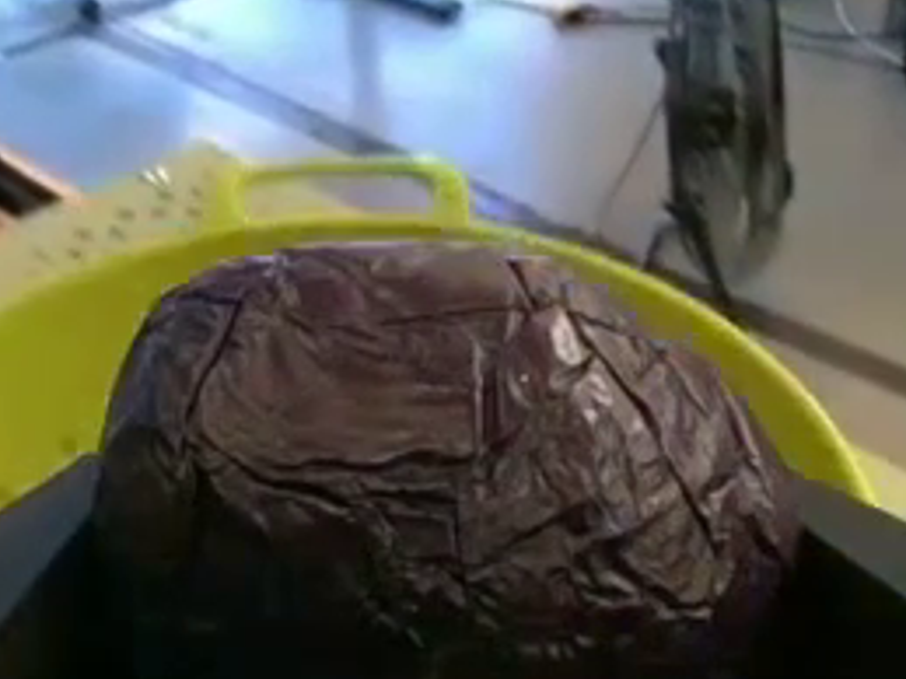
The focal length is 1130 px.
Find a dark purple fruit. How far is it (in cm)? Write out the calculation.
Pixel: (446, 540)
Endpoints: (106, 553), (792, 553)
Size in pixels = 792 - 106 = 686 px
True size ≈ 5.1 cm
Distance = focal length · true size / size in pixels = 1130 · 5.1 / 686 = 8.4 cm
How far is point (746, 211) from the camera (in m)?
1.949
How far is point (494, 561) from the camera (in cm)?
7.7
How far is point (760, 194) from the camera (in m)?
1.986
